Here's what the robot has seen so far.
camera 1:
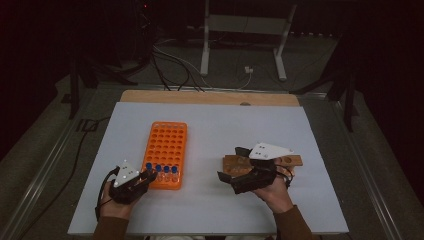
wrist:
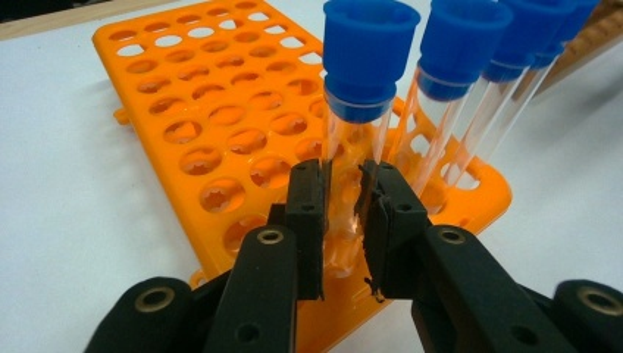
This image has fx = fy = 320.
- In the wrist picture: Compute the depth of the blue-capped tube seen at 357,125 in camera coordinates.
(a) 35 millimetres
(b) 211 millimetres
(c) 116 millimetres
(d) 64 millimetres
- (d) 64 millimetres
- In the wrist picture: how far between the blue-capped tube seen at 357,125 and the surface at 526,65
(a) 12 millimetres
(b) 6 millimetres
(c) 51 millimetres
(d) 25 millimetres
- (c) 51 millimetres
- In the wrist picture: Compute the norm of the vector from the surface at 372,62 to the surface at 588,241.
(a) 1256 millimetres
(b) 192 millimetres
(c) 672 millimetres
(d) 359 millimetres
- (b) 192 millimetres
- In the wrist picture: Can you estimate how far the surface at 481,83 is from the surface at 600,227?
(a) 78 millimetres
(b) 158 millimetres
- (b) 158 millimetres
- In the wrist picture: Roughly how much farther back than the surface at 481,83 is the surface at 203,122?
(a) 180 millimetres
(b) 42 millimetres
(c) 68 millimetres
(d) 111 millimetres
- (c) 68 millimetres
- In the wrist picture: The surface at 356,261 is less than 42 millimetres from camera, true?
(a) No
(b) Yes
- (a) No
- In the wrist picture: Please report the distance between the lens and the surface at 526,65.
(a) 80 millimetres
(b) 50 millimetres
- (a) 80 millimetres
